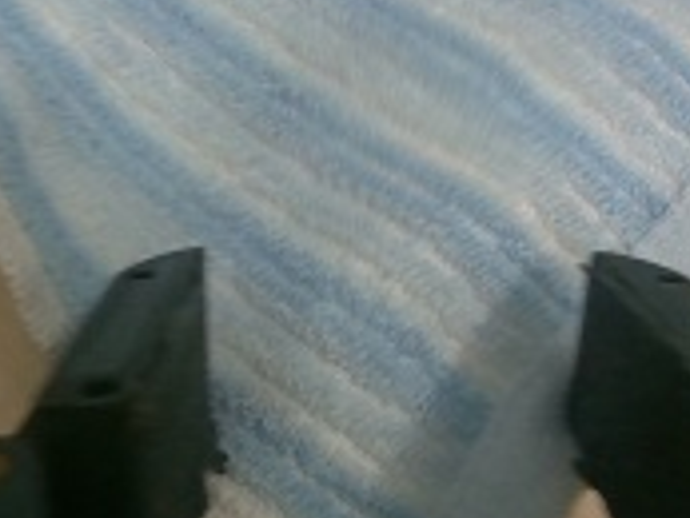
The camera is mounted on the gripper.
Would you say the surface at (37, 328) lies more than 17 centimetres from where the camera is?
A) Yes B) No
B

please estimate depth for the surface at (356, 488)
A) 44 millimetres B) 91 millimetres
B

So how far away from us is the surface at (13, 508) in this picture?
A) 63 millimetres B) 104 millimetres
A

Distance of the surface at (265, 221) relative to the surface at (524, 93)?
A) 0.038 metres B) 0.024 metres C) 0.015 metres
A

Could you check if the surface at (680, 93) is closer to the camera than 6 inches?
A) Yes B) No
A

